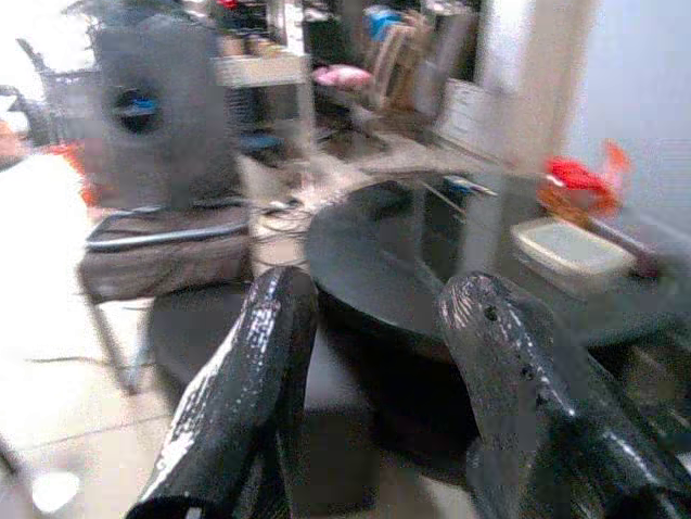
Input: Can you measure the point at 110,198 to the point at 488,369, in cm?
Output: It comes to 121.5 cm.
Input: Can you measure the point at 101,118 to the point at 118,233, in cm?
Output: It comes to 25.9 cm.
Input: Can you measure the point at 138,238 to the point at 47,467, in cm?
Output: It comes to 53.4 cm.
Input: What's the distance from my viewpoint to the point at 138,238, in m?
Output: Estimated at 0.997 m.
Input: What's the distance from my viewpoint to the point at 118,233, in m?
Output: Somewhere near 1.027 m.
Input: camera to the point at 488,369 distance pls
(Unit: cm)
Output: It's roughly 7.7 cm from the lens.
